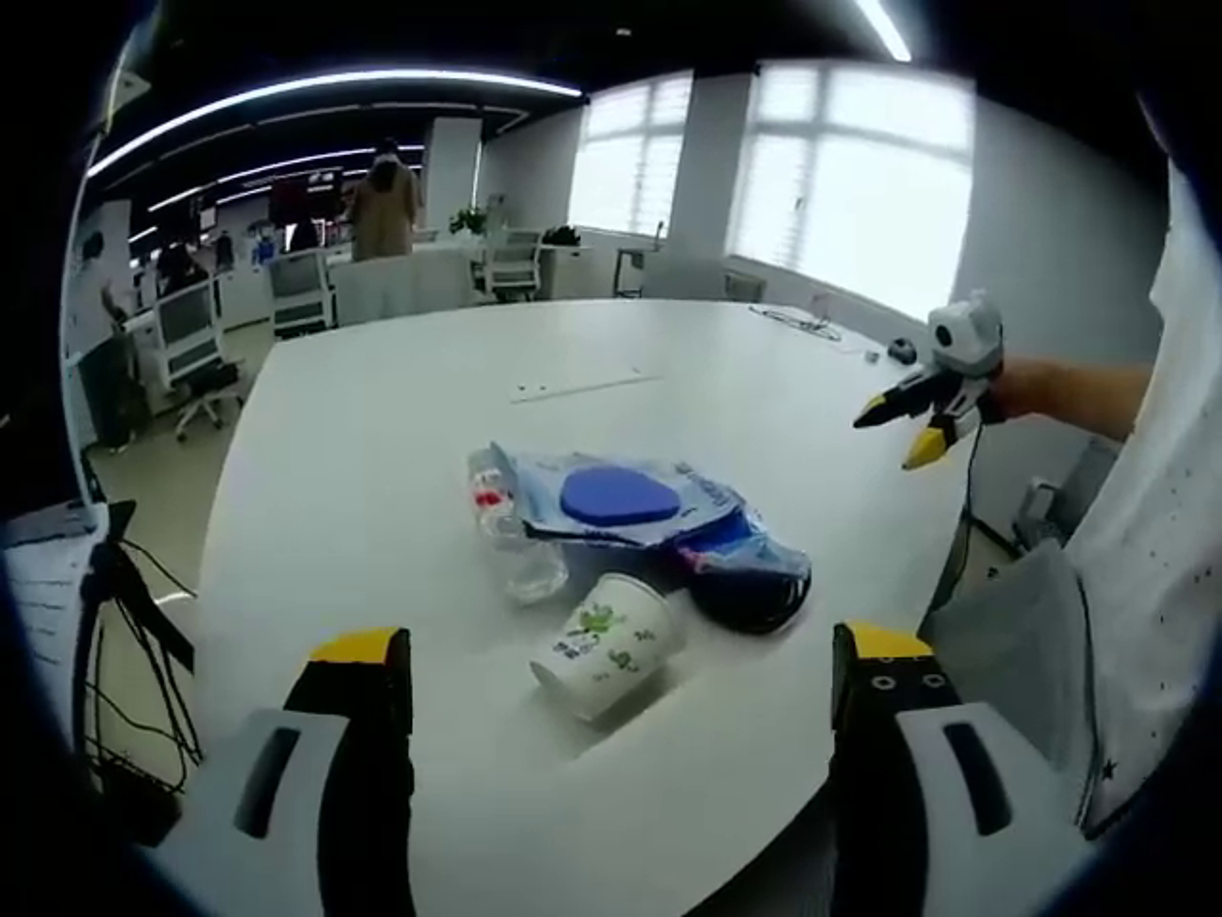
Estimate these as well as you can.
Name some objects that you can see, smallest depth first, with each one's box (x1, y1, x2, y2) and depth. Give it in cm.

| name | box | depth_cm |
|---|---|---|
| white paper cup | [531, 573, 682, 720] | 22.0 |
| clear plastic bottle | [468, 451, 569, 606] | 28.9 |
| black computer mouse | [687, 571, 811, 636] | 30.2 |
| blue oval object | [559, 464, 680, 527] | 33.2 |
| blue plastic package | [489, 443, 810, 577] | 34.6 |
| green potted plant | [449, 206, 487, 237] | 296.4 |
| white office chair | [475, 229, 542, 302] | 306.6 |

